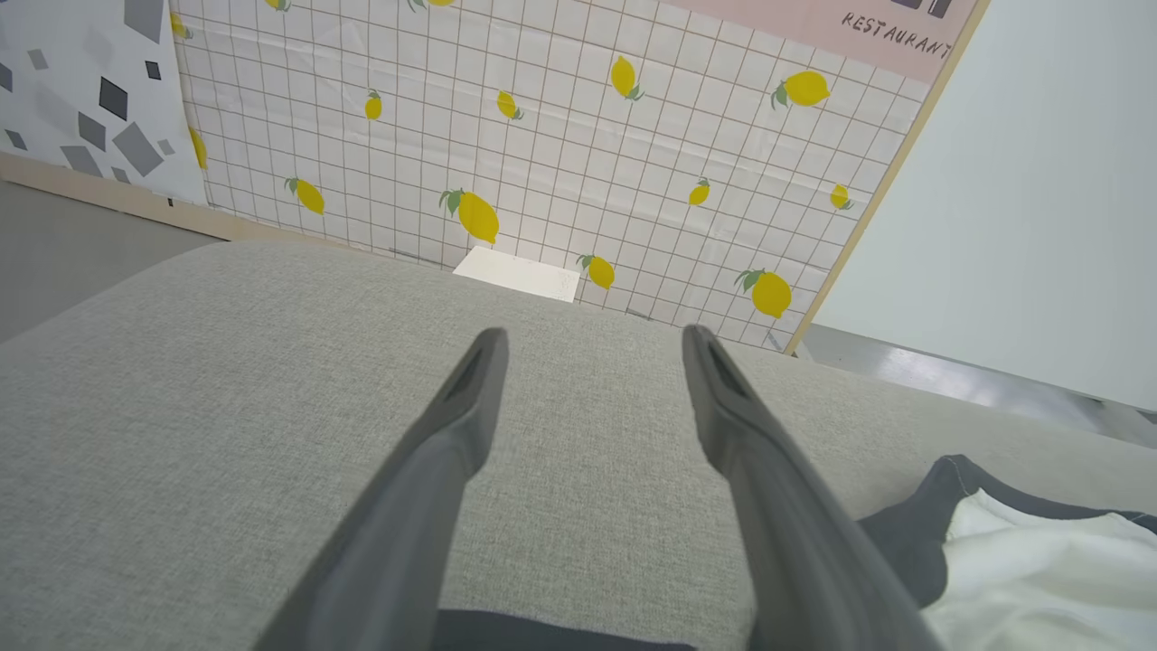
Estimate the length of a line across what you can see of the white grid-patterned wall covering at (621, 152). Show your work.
Real size ~ 119.8 cm
Edge pixels: (178, 44), (862, 211)
Size in the image = sqrt((862 - 178)**2 + (211 - 44)**2) = 704 px
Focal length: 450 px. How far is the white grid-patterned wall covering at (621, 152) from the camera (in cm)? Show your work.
Depth = focal length * real size / size in the image = 450 * 119.8 / 704 = 76.6 cm
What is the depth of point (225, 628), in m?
0.14
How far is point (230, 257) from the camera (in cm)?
33.6
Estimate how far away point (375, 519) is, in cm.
6.3
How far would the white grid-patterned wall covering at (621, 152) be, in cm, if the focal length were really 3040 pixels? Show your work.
Depth = focal length * real size / size in the image = 3040 * 119.8 / 704 = 517.3 cm
